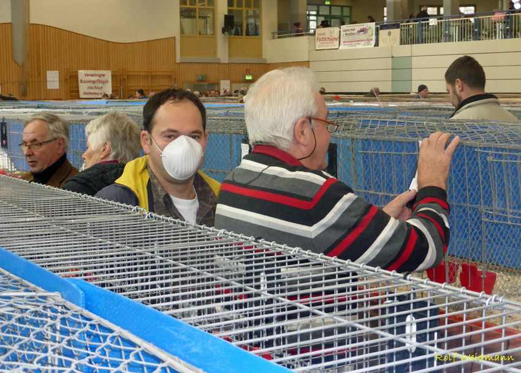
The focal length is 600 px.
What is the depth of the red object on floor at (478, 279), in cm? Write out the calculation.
Edge pixels: (459, 274), (495, 282)
Actual size: about 22.4 cm
Size in the image = sqrt((495 - 459)^2 + (282 - 274)^2) = 37 px
Depth = focal length * actual size / size in the image = 600 * 22.4 / 37 = 363.2 cm
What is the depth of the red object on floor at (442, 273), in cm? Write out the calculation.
Edge pixels: (426, 272), (457, 272)
Actual size: about 19.3 cm
Size in the image = 457 - 426 = 31 px
Depth = focal length * actual size / size in the image = 600 * 19.3 / 31 = 373.5 cm
